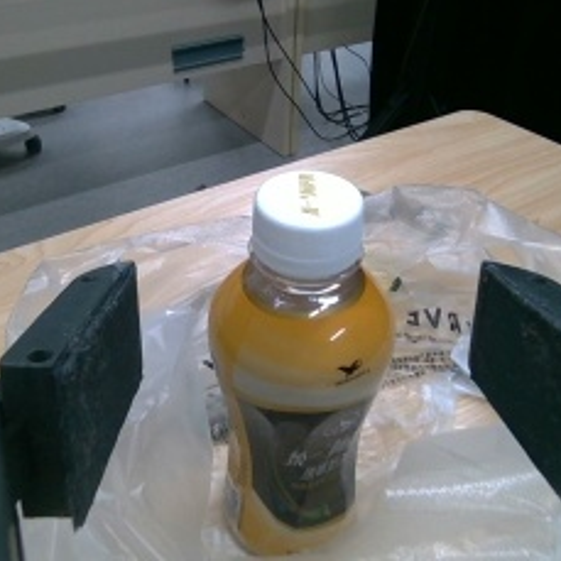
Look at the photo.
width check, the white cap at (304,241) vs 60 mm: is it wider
No.
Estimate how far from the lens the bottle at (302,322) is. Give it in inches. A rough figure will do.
6
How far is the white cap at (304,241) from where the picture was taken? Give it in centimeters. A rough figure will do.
13
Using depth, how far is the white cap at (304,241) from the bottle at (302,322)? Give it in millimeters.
25
